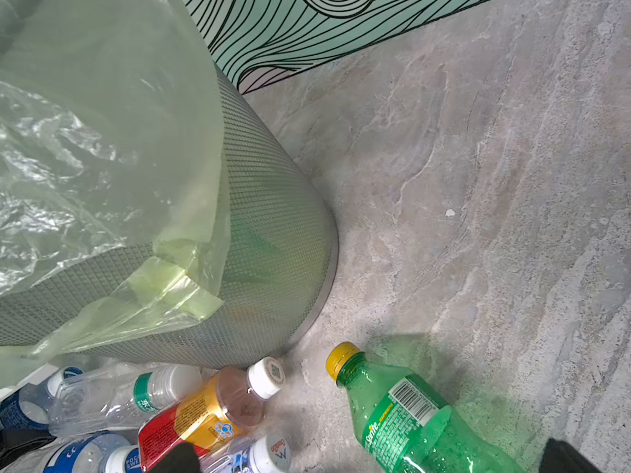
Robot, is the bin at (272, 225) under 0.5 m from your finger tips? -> Yes.
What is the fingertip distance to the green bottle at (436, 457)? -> About 0.158 m.
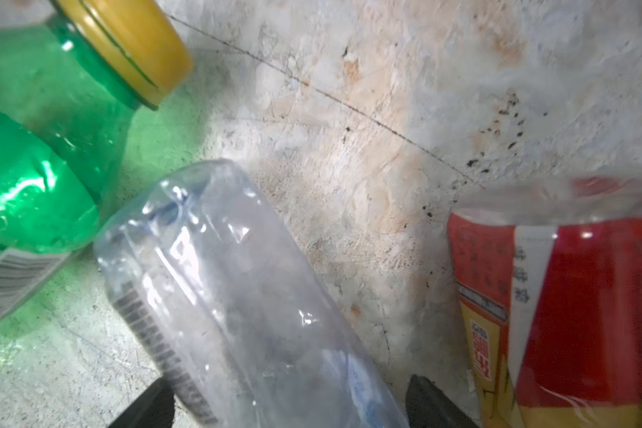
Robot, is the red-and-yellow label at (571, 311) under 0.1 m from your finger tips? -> Yes.
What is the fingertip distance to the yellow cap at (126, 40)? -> About 0.108 m.
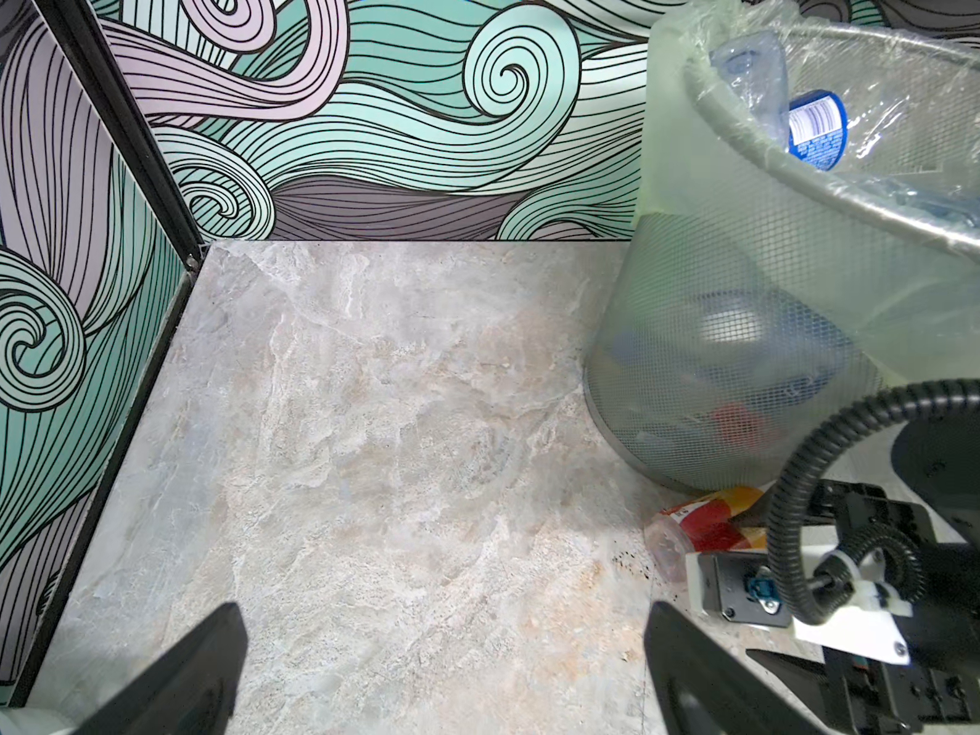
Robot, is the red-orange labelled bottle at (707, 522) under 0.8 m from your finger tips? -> Yes.
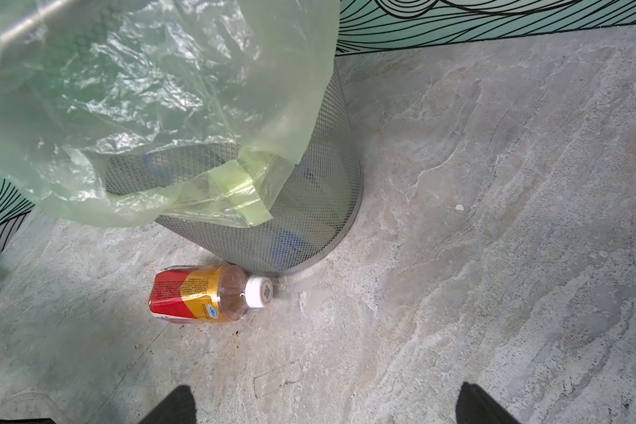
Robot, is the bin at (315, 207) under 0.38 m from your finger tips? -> Yes.
